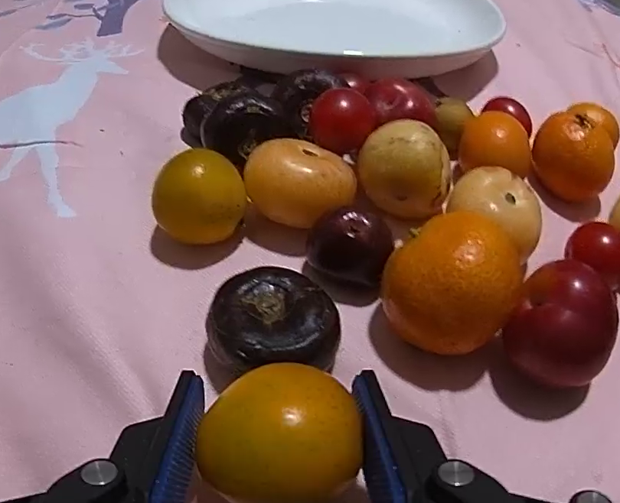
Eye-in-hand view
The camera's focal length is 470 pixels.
### Looking at this photo, would you say the yellow-orange round fruit at (281, 446) is nearer to the camera than the red plum at (562, 322)?
yep

### Which is further into the scene, the spot at pixel (408, 53) or the spot at pixel (206, 394)?
spot at pixel (408, 53)

### What depth would a depth sensor at the camera report for the spot at pixel (366, 395)? I need it in cm. Roughly is fine.
11

### Which of the spot at pixel (17, 423) and the spot at pixel (219, 173) is at the greater distance from the camera?
spot at pixel (219, 173)

### Pick the nearer of the spot at pixel (177, 96) and the spot at pixel (212, 323).
spot at pixel (212, 323)

### what is distance between the red plum at (562, 322) and the yellow-orange round fruit at (281, 446)
I need it in cm. Roughly is fine.
9

